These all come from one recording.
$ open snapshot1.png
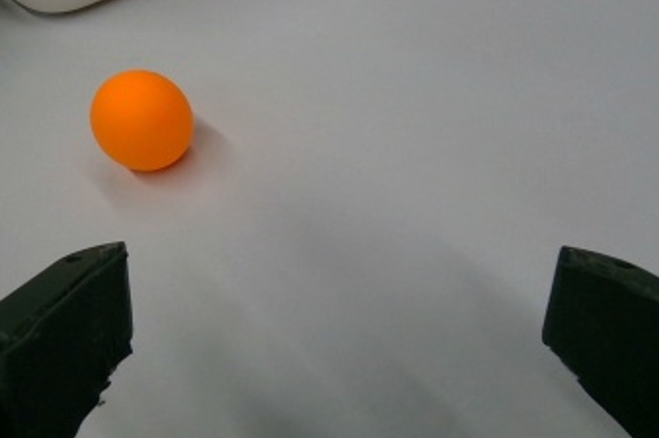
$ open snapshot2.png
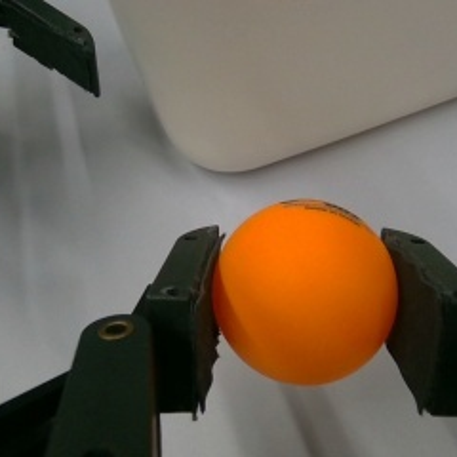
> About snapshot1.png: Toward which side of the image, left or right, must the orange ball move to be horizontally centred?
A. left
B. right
B
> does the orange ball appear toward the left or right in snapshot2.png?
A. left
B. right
B
